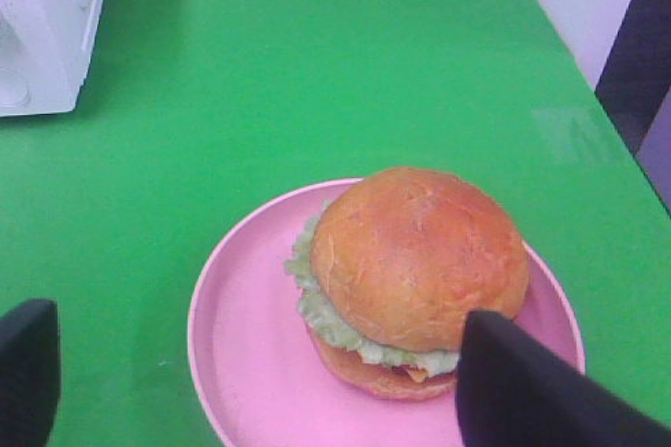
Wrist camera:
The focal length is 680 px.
Which direction and how far sideways to align the fingertips with the pink plate @ <254, 379>? Left 0.7 centimeters.
fingertips to the burger @ <416, 268> under 10 centimeters? (yes/no) No.
